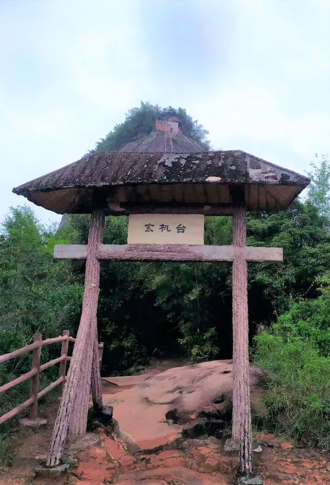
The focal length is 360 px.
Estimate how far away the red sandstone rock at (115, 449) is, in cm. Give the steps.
Endpoints: (105, 437), (120, 458)
True span ≈ 29.3 cm
Span in pixels = sqrt((120 - 105)^2 + (458 - 437)^2) = 26 px
Distance = focal length * true span / span in pixels = 360 * 29.3 / 26 = 405.7 cm
